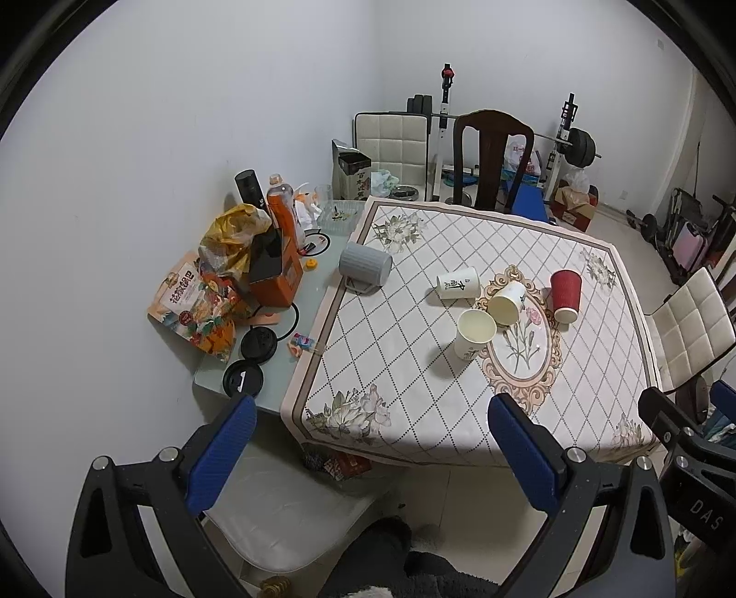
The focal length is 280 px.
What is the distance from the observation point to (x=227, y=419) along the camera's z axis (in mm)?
85

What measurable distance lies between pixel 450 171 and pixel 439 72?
937mm

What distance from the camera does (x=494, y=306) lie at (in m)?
0.559

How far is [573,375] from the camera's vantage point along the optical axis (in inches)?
19.00

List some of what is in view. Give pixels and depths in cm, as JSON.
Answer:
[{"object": "desk", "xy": [276, 391], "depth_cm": 52.3}]

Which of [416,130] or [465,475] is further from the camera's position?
[416,130]

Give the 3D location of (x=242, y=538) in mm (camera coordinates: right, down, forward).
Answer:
(-258, 459, 391)

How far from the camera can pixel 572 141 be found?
1.435 m

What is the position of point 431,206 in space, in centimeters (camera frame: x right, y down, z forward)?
(19.2, -33.0, 83.0)

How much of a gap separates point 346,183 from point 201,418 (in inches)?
42.99

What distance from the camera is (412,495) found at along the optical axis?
36.84 inches

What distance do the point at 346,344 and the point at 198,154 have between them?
527 millimetres

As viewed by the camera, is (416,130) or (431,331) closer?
(431,331)

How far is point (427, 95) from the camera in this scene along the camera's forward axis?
5.186 ft

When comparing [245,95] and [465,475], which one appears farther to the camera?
[465,475]

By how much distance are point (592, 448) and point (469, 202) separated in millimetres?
1511

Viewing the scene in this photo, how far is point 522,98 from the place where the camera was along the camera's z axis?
5.001 feet

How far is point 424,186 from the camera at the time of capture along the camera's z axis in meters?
1.450
